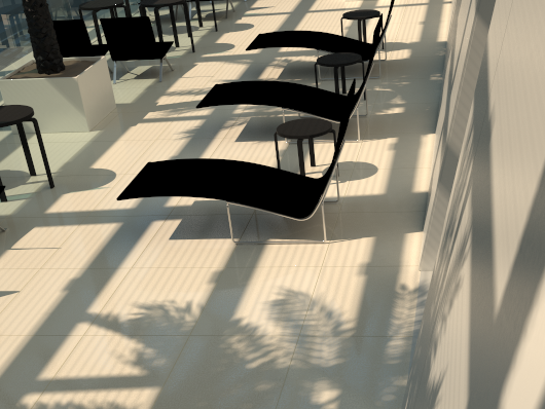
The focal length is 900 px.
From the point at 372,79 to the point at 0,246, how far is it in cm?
597

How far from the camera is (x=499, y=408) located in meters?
1.68

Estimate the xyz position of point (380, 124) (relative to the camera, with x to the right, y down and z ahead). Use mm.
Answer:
(1269, -904, 10818)

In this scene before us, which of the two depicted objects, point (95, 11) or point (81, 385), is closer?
point (81, 385)

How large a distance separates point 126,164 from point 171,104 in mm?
2275

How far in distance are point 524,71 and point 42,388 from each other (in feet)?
15.0

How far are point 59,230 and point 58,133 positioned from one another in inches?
126

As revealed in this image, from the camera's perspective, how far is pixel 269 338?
646cm

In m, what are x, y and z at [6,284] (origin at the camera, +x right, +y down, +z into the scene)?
(-2.23, 0.68, 7.79)

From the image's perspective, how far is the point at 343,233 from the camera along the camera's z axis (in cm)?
805

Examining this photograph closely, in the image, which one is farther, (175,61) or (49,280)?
(175,61)

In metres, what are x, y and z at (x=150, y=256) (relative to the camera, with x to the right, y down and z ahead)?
(-1.06, 0.46, 8.02)

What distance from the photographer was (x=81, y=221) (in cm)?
893

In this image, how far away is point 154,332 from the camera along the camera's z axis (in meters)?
6.73

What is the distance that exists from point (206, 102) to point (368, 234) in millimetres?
3408

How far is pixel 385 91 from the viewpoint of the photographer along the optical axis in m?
12.1

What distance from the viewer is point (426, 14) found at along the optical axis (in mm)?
16128

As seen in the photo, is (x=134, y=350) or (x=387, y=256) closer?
(x=134, y=350)

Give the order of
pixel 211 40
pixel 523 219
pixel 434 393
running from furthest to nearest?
pixel 211 40
pixel 434 393
pixel 523 219

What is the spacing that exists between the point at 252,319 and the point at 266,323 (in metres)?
0.14

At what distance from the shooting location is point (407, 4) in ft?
56.0

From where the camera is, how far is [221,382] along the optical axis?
19.6ft

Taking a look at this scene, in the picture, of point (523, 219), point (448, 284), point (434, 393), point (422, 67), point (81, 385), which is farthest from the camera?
point (422, 67)
